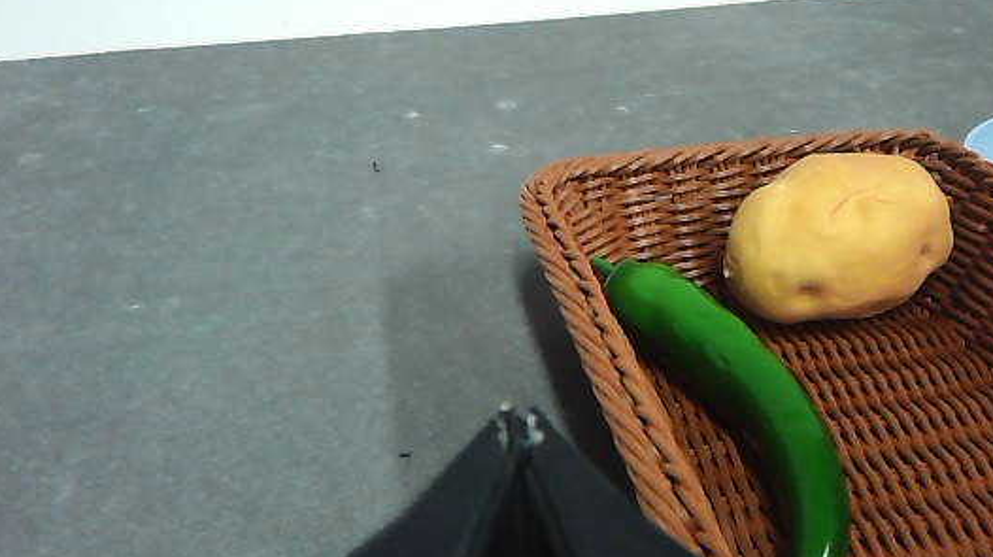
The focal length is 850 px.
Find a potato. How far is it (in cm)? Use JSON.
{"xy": [846, 233], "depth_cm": 30.7}
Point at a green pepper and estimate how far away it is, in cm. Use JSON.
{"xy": [674, 320], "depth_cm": 30.2}
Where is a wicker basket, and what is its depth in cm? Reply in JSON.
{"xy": [963, 399], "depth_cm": 30.4}
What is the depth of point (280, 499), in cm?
28.6
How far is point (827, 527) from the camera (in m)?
0.234
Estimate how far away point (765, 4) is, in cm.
78.7
